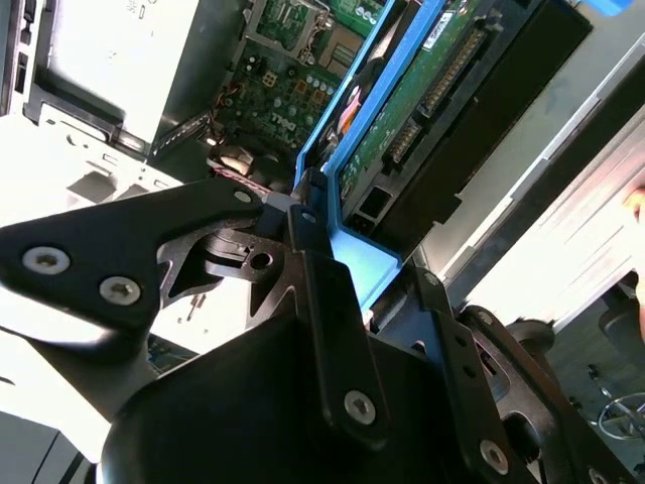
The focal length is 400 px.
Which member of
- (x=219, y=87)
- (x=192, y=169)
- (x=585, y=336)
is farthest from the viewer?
(x=585, y=336)

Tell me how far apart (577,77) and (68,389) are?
34.9 cm

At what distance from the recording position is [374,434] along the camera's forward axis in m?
0.063

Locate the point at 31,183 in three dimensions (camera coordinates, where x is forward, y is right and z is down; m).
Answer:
(0.481, -0.353, -0.069)

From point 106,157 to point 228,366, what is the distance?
254mm

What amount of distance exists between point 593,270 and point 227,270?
529mm

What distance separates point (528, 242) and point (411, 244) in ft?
1.342

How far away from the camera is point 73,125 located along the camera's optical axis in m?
0.264

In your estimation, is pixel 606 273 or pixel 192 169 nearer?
pixel 192 169

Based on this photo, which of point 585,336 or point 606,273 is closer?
point 606,273

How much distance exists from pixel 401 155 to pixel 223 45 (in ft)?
0.918

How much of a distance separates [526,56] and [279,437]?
0.103 metres

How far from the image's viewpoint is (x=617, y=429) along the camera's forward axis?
5.497ft

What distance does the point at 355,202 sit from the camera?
0.437ft

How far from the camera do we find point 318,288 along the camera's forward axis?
3.46 inches

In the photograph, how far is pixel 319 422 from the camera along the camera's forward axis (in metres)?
0.063

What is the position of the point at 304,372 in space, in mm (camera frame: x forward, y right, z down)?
(74, -3, 25)

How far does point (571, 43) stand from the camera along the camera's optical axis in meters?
0.097

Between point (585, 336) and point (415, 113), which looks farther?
point (585, 336)

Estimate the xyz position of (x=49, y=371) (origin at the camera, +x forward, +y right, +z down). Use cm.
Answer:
(6.3, -4.4, 2.1)

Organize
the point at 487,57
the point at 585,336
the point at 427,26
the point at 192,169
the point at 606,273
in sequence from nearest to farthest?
the point at 487,57, the point at 427,26, the point at 192,169, the point at 606,273, the point at 585,336

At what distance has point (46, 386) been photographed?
6.6 centimetres

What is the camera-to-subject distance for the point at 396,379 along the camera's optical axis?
0.279 ft
